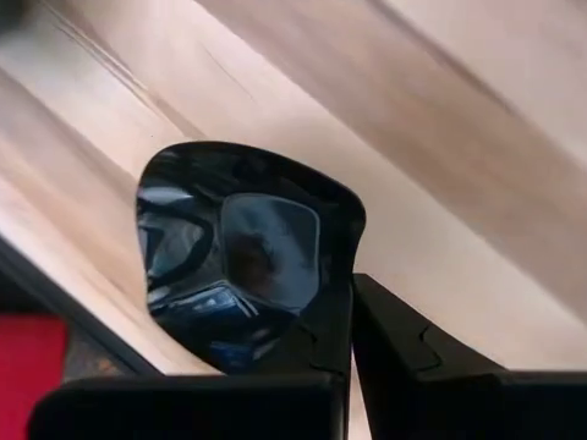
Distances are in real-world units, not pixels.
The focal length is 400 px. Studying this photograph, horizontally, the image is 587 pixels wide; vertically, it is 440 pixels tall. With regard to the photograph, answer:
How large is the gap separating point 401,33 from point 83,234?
0.193 m

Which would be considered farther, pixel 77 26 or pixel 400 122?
pixel 77 26

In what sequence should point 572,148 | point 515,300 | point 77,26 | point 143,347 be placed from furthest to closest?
point 143,347 > point 77,26 > point 515,300 > point 572,148

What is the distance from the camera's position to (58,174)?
0.721ft

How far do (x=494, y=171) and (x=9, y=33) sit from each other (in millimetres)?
235

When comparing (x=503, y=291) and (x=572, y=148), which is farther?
(x=503, y=291)

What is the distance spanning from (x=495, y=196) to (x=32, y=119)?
229 mm

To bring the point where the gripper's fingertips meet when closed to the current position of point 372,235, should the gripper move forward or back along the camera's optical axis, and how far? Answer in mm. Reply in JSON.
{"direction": "forward", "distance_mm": 66}

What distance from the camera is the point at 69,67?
196mm

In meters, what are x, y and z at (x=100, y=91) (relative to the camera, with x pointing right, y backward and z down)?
(-0.092, -0.194, -0.062)

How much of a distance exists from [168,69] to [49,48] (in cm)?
6.5

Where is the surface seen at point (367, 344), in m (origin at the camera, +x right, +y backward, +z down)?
(0.016, -0.082, 0.026)

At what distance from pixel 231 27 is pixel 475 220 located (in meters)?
0.128

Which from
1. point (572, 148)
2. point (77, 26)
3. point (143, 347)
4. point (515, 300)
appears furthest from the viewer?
point (143, 347)

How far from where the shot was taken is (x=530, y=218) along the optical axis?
15.3 centimetres

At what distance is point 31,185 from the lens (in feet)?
0.750

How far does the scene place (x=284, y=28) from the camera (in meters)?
0.158

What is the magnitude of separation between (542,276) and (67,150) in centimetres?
23.6

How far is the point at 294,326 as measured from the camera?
7.2 cm

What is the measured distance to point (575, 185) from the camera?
14.4 centimetres

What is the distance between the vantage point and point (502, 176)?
150mm

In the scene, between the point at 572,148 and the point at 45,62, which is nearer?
the point at 572,148

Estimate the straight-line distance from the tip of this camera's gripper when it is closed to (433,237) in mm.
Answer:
72

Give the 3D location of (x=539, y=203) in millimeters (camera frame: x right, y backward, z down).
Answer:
(97, -150, -6)

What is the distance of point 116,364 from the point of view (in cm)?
24.9

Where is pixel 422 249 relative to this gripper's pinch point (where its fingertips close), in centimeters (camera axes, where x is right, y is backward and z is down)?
(3.9, -6.0, -0.5)

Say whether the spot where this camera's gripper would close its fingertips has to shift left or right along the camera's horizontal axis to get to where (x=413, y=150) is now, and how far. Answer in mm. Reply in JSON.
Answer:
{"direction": "right", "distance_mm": 31}
